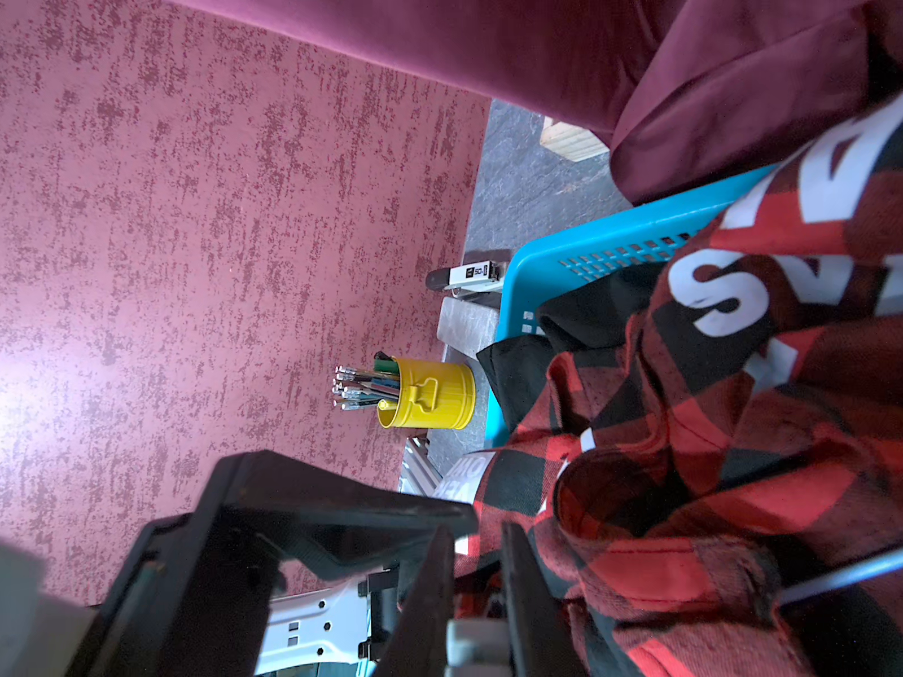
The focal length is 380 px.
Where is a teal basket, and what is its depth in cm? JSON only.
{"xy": [636, 236], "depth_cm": 22.4}
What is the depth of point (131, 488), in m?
0.55
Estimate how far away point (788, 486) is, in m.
0.13
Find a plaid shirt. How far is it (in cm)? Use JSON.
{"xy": [798, 414], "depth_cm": 13.3}
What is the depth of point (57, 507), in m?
0.51
